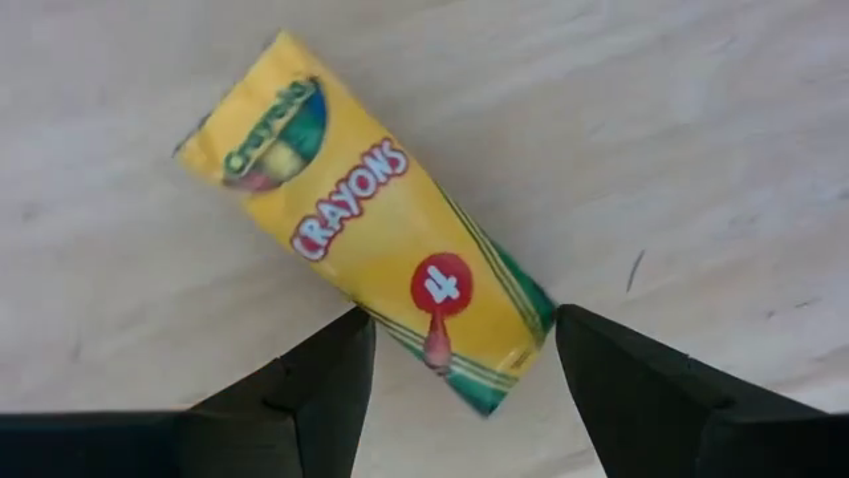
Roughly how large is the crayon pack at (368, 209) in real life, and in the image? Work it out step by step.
Real size ≈ 9.2 cm
Opposite edges: (229, 93), (537, 351)
Size in pixels = √((537 - 229)² + (351 - 93)²) = 402 px
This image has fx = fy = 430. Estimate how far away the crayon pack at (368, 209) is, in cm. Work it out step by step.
Distance = focal length · real size / size in pixels = 430 · 9.2 / 402 = 9.8 cm
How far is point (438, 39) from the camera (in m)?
0.105
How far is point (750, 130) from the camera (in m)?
0.123
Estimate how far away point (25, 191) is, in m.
0.100
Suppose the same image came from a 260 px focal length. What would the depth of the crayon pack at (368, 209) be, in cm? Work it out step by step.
Distance = focal length · real size / size in pixels = 260 · 9.2 / 402 = 6.0 cm
